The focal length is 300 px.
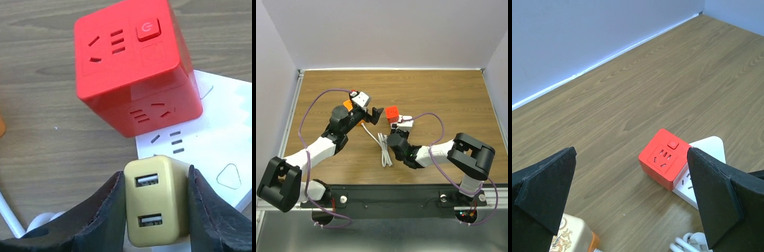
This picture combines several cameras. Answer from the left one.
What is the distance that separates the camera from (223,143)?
0.584ft

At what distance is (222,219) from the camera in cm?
8.2

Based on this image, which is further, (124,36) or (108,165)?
(108,165)

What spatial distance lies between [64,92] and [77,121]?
3.2cm

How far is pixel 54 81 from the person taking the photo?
27.0 cm

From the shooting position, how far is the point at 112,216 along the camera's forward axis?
10.5 cm

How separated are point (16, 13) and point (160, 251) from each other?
0.278m

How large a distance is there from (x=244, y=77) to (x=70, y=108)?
144 mm

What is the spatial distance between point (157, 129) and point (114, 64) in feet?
0.197

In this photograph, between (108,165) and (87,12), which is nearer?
(108,165)

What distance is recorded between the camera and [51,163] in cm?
23.4

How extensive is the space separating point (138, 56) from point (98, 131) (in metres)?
0.096

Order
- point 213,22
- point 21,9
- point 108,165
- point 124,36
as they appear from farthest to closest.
point 21,9
point 213,22
point 108,165
point 124,36

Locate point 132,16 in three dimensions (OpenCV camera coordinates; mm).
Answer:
(4, -59, 163)

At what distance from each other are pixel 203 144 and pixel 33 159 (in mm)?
134

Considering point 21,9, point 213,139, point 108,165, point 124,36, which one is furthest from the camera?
point 21,9

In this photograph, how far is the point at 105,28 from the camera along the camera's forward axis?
0.166 metres

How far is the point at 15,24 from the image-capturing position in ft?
1.037

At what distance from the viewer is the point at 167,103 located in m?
0.171

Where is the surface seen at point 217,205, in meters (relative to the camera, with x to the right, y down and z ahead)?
(0.030, 0.027, 0.094)

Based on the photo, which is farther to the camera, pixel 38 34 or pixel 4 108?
pixel 38 34

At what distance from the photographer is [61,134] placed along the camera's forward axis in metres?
0.243

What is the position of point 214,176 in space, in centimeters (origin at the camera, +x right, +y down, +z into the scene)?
(5.3, 3.0, 17.0)
